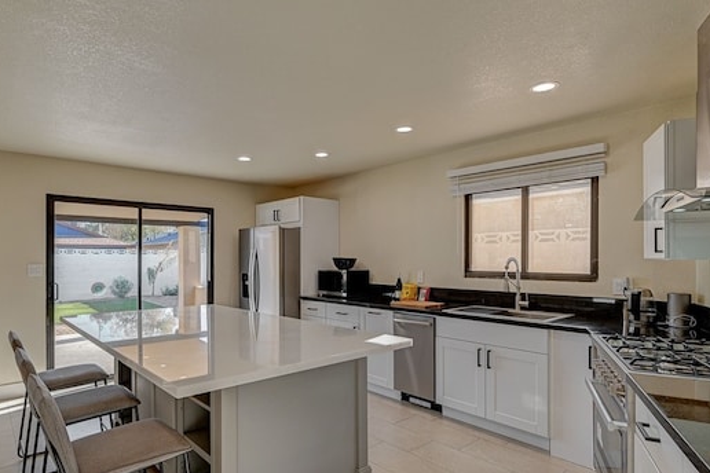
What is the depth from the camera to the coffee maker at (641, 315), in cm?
264.8
